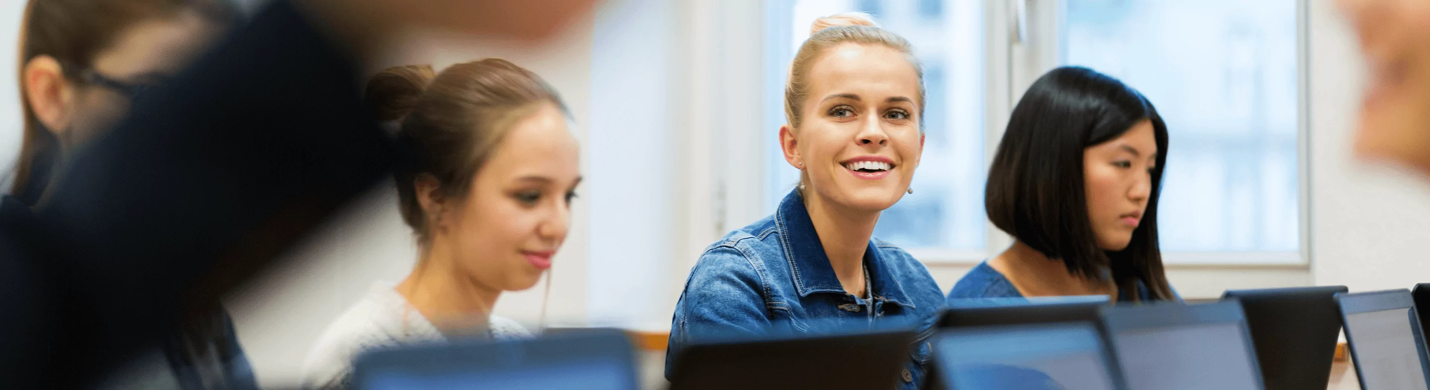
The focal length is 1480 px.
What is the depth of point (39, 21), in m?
1.144
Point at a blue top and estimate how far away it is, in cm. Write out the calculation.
Location: (1003, 288)
Edges: (954, 285), (1174, 293)
Size in the image = sqrt((1174 - 954)**2 + (293 - 285)**2) = 220 px
True size ~ 29.0 cm
Depth = focal length * true size / size in the image = 1480 * 29.0 / 220 = 195.1 cm
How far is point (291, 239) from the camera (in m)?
1.241
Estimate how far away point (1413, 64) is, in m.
2.629
